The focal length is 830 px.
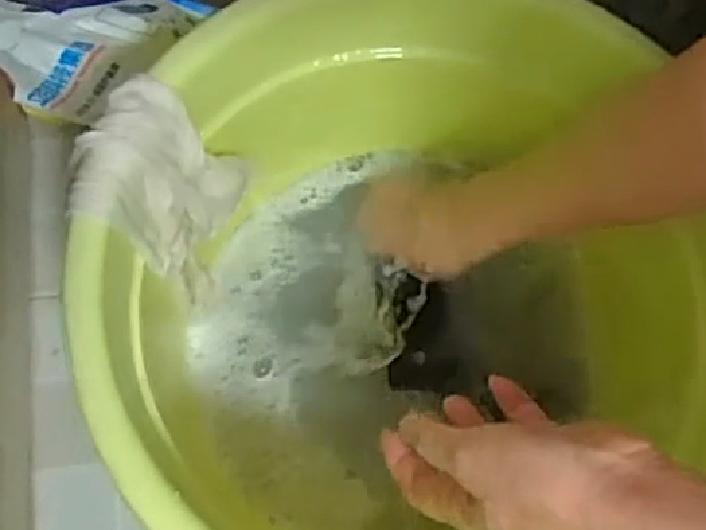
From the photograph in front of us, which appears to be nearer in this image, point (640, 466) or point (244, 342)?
point (640, 466)

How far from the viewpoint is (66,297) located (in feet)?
1.291

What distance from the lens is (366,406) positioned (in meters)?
0.594

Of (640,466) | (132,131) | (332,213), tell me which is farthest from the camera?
(332,213)

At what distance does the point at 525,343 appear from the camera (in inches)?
24.10

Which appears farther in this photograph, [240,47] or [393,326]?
[393,326]

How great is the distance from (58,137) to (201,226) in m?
0.364

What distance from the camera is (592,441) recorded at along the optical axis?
1.199 feet

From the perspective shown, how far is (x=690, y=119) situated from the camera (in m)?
0.376

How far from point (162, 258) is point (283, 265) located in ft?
0.456

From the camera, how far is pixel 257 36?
46.5 centimetres

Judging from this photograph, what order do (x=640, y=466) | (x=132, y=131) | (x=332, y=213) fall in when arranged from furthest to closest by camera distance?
(x=332, y=213), (x=132, y=131), (x=640, y=466)

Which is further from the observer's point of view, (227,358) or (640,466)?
(227,358)

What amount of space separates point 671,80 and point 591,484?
0.182 meters

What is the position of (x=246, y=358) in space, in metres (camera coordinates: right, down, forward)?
(-0.076, 0.067, 0.592)

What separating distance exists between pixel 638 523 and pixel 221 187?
0.976 ft

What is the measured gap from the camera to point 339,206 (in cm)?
61.7

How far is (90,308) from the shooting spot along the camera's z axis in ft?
1.292

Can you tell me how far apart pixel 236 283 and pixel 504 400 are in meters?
0.232

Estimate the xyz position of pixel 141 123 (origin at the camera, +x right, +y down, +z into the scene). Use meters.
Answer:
(-0.109, -0.074, 0.427)

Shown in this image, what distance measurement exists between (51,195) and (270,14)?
407 millimetres

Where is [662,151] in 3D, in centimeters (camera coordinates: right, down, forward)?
(14.2, -5.2, 39.1)

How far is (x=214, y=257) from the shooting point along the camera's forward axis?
1.983ft
